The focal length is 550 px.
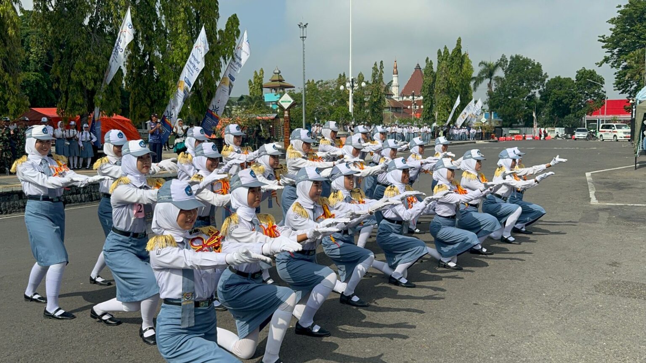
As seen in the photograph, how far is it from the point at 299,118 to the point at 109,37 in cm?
3468

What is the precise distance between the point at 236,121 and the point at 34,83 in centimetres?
1980

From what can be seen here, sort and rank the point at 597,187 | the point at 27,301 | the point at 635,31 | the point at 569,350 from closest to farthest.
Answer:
the point at 569,350 → the point at 27,301 → the point at 597,187 → the point at 635,31

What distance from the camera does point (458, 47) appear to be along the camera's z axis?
6819 cm

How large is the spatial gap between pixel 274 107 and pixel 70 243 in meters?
54.0

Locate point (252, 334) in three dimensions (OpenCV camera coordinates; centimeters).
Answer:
(-64, 138, 498)

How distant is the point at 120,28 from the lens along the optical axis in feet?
59.7

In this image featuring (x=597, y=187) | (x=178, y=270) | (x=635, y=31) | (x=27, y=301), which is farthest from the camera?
(x=635, y=31)

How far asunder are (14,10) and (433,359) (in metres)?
17.8

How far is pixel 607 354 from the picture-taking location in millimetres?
5145

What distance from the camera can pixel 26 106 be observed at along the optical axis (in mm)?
19391

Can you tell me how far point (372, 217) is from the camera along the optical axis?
9148 millimetres

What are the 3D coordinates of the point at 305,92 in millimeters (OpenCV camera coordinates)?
(-1800, -9398, 58406)

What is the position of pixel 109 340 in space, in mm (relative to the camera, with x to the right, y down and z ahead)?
(-2199, 1632, 5684)

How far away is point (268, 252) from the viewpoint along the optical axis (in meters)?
4.18

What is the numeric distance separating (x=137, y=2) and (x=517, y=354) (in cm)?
2233

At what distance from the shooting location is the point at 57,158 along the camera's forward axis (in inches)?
290

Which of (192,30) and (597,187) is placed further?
(192,30)

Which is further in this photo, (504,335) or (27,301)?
(27,301)

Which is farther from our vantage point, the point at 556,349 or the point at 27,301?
the point at 27,301

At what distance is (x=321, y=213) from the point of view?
645cm

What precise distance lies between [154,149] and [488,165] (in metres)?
14.8

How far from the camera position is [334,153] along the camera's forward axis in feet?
41.1
